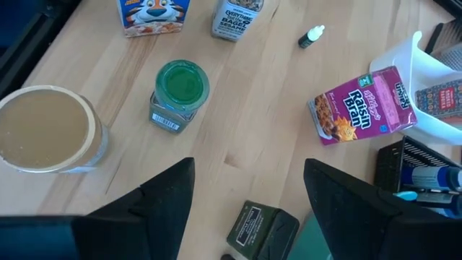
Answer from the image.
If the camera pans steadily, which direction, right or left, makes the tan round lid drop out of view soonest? right
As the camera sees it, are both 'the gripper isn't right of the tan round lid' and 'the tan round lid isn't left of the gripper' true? no
